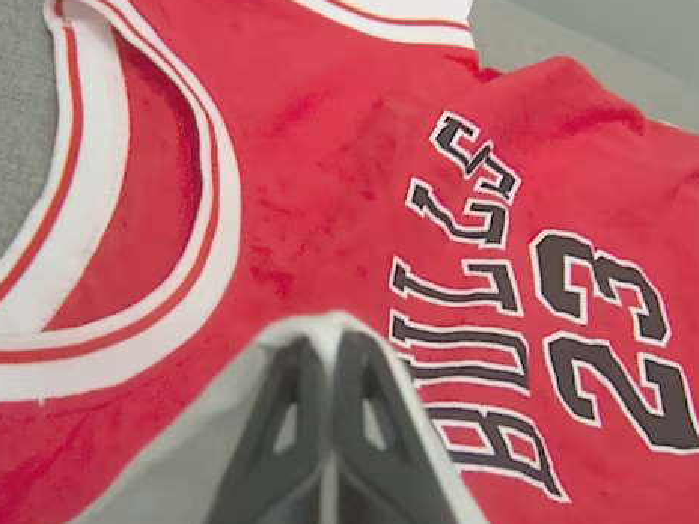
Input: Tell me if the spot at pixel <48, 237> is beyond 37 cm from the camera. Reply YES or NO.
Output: NO
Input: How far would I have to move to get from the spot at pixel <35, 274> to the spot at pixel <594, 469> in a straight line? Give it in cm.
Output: 21.1
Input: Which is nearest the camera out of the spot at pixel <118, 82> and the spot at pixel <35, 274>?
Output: spot at pixel <35, 274>
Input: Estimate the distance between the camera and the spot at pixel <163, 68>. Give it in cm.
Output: 26.3
